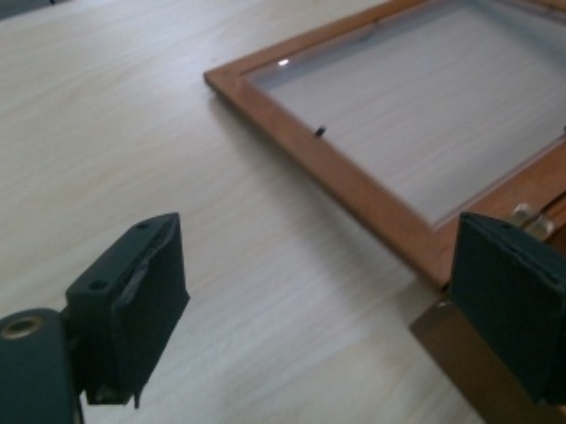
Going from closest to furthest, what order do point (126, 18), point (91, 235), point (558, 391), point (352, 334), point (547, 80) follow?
point (558, 391)
point (352, 334)
point (91, 235)
point (547, 80)
point (126, 18)

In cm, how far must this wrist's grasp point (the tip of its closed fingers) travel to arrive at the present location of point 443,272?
5.8

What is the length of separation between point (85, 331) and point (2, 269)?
0.552ft

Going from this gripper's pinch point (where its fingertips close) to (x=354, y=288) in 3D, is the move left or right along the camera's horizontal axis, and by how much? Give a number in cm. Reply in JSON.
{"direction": "right", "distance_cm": 2.7}

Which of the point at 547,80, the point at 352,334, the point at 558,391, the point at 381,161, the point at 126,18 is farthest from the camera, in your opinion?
the point at 126,18

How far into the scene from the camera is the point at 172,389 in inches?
6.45

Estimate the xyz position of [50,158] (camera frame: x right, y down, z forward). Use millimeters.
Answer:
(-140, -32, 228)

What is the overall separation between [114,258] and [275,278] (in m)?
0.126

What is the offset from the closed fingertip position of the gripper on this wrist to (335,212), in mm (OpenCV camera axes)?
(20, -7, 99)

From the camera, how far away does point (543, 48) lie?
30.0cm

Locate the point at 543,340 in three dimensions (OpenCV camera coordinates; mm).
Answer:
(47, 23, 69)

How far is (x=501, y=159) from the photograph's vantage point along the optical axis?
0.237 metres

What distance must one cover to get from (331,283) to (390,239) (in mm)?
44

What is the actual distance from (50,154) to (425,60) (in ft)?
0.870

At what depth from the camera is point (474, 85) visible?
0.896 ft

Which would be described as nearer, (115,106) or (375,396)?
(375,396)

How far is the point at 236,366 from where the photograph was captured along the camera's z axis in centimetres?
17.0

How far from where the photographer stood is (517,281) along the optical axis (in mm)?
76

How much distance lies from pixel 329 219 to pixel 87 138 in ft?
0.518

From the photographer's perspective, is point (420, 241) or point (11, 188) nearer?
point (420, 241)

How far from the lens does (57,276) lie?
0.621 ft

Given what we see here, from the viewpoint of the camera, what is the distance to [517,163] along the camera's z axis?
236mm

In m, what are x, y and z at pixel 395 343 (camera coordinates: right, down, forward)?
(0.052, 0.061, 0.177)

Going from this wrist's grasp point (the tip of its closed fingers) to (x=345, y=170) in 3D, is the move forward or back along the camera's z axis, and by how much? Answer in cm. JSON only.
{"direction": "forward", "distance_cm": 7.5}

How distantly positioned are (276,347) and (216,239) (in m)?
0.063

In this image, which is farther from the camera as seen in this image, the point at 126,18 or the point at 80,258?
the point at 126,18

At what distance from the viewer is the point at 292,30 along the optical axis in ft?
0.989
